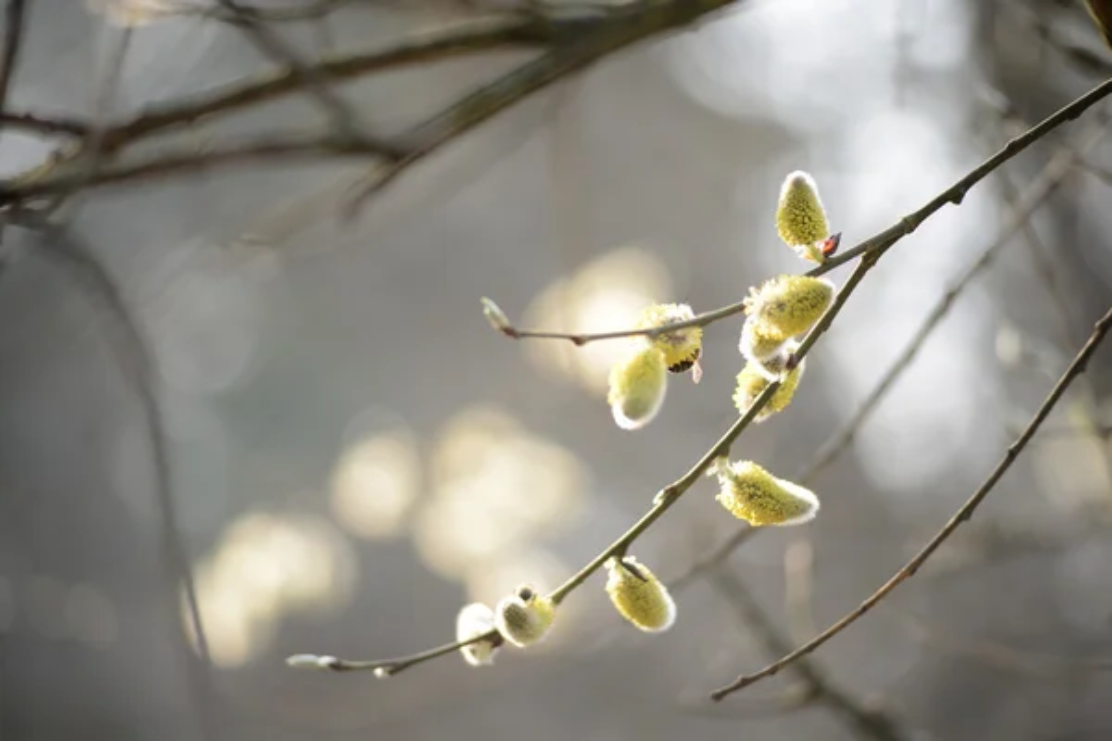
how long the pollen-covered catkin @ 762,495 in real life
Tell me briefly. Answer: It measures roughly 2.9cm.
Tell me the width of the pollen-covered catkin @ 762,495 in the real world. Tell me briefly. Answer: I'd say 1.4cm.
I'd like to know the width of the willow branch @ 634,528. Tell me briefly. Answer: 0.3cm
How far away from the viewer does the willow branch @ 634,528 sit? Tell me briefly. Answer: Roughly 44.2cm from the viewpoint.
